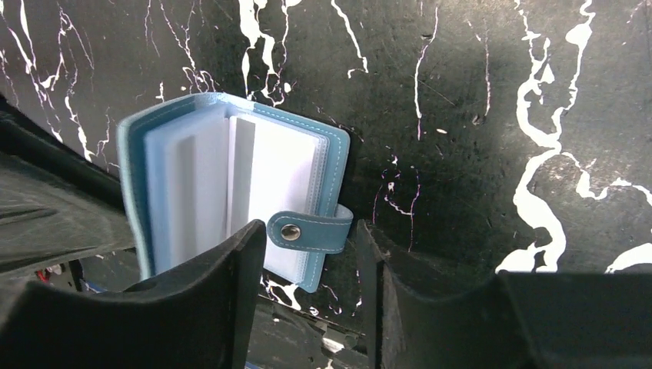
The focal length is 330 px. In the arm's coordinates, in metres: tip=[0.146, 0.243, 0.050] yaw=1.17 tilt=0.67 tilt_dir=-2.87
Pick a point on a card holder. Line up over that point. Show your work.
Card holder: pixel (184, 153)
Where the gripper would land: (323, 214)
Offset right in the picture ≈ -0.047 m
Offset up in the picture ≈ 0.033 m
Picture right, in the arm's axes = (cos(yaw), sin(yaw)) = (cos(1.17), sin(1.17)) = (0.390, 0.921)
Picture up, in the arm's axes = (-sin(yaw), cos(yaw)) = (-0.921, 0.390)
Move = offset right · picture right + offset up · picture up = -0.047 · (0.390, 0.921) + 0.033 · (-0.921, 0.390) = (-0.049, -0.030) m
Goal = tip + move = (0.146, 0.243) + (-0.049, -0.030) = (0.097, 0.213) m
Length of the move = √((-0.049)² + (-0.030)²) = 0.057 m
Lined up already (within 0.02 m)? 0.057 ≥ 0.02, so no
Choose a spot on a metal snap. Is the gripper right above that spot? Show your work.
Metal snap: pixel (291, 231)
Where the gripper would land: (323, 214)
Offset right in the picture ≈ -0.012 m
Offset up in the picture ≈ -0.006 m
Picture right, in the arm's axes = (cos(yaw), sin(yaw)) = (cos(1.17), sin(1.17)) = (0.390, 0.921)
Picture up, in the arm's axes = (-sin(yaw), cos(yaw)) = (-0.921, 0.390)
Move = offset right · picture right + offset up · picture up = -0.012 · (0.390, 0.921) + (-0.006) · (-0.921, 0.390) = (0.001, -0.013) m
Goal = tip + move = (0.146, 0.243) + (0.001, -0.013) = (0.147, 0.230) m
Length of the move = √(0.001² + (-0.013)²) = 0.013 m
Lined up (within 0.02 m)? 0.013 < 0.02, so yes
